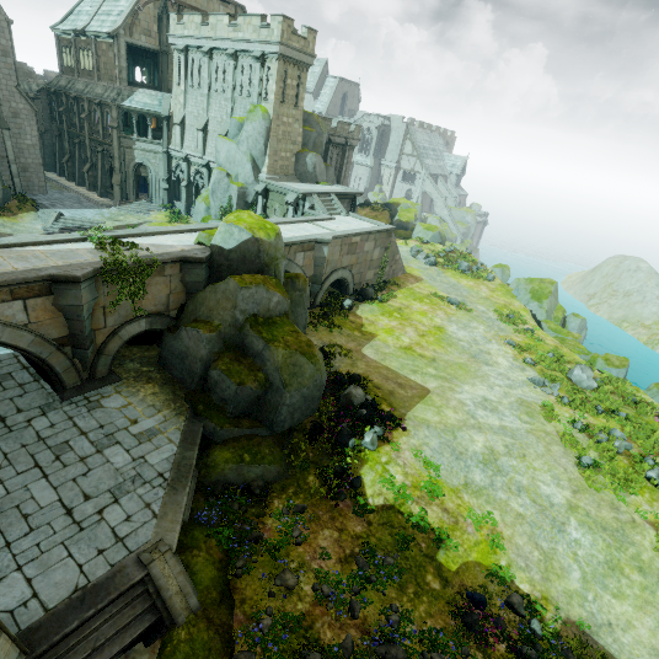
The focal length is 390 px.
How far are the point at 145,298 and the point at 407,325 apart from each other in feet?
55.3

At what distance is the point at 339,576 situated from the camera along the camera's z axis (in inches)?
468

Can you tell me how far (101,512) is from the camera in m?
11.2

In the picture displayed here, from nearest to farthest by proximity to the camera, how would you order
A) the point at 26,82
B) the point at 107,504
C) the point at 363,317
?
the point at 107,504 → the point at 363,317 → the point at 26,82

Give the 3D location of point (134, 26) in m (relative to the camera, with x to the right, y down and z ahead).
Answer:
(-18.07, -27.99, 36.92)

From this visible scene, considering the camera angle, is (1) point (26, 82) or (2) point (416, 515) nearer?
(2) point (416, 515)

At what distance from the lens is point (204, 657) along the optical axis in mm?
9373

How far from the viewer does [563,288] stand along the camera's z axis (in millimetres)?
73006

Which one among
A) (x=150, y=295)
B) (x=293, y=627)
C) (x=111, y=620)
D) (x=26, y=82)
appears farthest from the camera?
(x=26, y=82)

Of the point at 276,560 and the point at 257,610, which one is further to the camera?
the point at 276,560

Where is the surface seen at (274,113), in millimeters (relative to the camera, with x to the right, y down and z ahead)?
(-4340, -16937, 31479)

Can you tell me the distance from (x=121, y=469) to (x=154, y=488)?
1425 mm

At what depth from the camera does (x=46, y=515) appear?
1075cm

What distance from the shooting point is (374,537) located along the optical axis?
13288 millimetres

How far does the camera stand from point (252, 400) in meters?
15.5

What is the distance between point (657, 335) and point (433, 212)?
40.0 meters

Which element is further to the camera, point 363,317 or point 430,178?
point 430,178

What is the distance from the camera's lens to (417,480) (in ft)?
49.4

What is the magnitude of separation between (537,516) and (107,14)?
172ft

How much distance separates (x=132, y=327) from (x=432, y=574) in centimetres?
1459

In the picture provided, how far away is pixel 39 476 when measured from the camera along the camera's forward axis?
38.7ft

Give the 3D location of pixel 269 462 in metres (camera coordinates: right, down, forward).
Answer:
(-2.27, 5.06, 14.65)

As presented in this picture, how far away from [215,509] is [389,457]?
6.78 meters
